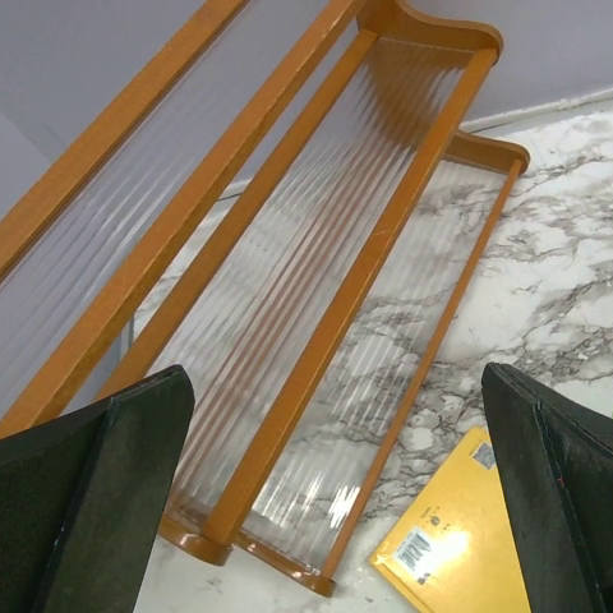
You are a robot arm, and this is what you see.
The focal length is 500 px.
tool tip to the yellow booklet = 317 millimeters.
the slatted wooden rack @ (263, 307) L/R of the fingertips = Left.
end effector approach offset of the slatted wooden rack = 284 millimeters.
